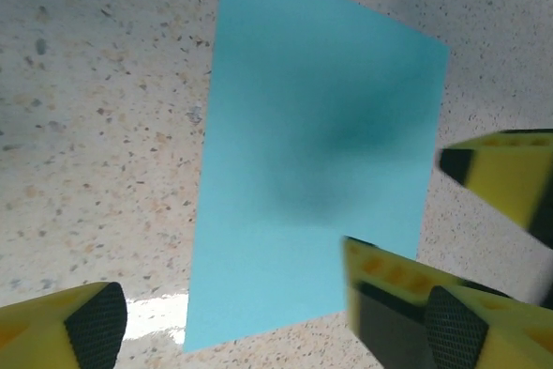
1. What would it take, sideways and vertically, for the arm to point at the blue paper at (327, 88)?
Right 30 mm / up 17 mm
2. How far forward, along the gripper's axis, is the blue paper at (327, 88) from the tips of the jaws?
143 mm
